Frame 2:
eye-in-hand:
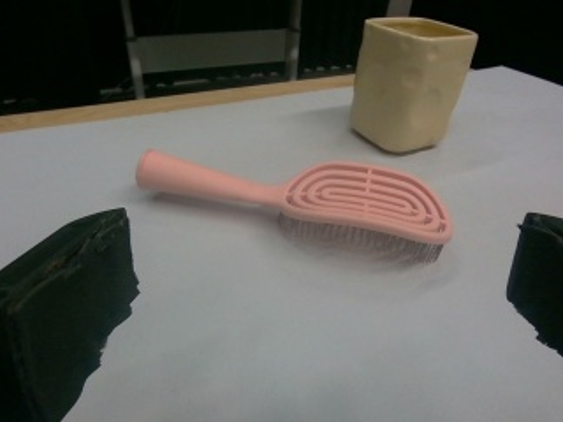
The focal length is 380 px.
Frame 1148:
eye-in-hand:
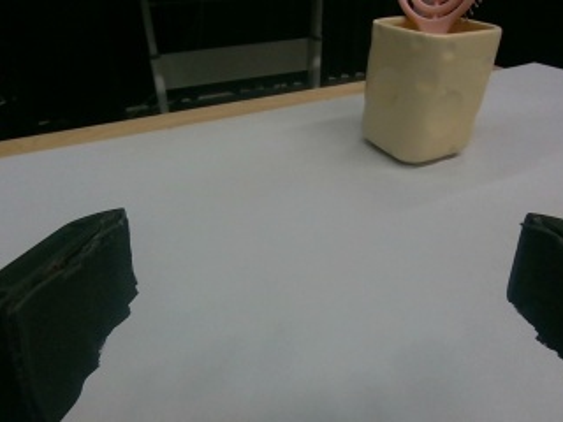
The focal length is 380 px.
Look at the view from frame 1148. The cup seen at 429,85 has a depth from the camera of thirty centimetres.
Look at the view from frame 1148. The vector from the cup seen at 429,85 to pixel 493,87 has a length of twenty-nine centimetres.
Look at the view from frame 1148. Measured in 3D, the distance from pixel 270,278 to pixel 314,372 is seven centimetres.
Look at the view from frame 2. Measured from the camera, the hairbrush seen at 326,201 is twenty-five centimetres away.
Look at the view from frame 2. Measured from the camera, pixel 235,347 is twenty centimetres away.
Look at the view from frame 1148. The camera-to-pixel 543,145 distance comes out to thirty-seven centimetres.
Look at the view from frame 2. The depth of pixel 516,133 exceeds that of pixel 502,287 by twenty centimetres.
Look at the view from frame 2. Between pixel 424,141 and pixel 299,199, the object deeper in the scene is pixel 424,141.
